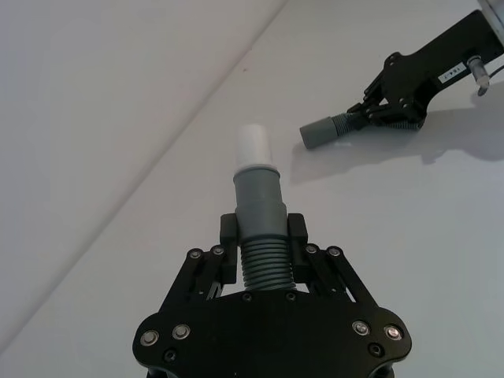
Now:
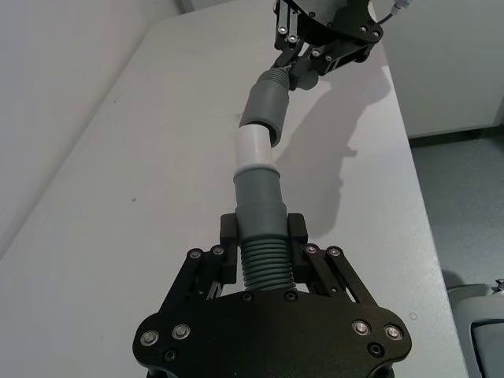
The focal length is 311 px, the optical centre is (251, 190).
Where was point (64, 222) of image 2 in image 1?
[187, 178]
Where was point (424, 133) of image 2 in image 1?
out of view
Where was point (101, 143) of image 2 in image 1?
[228, 111]
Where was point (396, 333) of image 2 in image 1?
on the gripper
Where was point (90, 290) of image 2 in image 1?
[199, 244]
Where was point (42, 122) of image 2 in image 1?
[182, 85]
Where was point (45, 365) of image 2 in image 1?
[157, 296]
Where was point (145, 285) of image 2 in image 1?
hidden
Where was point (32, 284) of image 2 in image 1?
[156, 226]
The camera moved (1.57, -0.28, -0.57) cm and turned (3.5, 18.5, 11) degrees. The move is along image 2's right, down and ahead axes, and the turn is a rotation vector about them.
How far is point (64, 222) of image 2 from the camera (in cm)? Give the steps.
Same point in image 1: (187, 178)
Lens distortion: small
With the camera's turn undone = (187, 178) rotated by (-3.5, -18.5, -11) degrees = (72, 221)
Parallax in x = 72 − 64 = 8 px, too small to triangulate
Depth by eye ≈ 39.4 cm
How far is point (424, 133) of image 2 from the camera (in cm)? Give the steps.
Same point in image 1: out of view, so can't triangulate
Depth by eye ≈ 126.8 cm
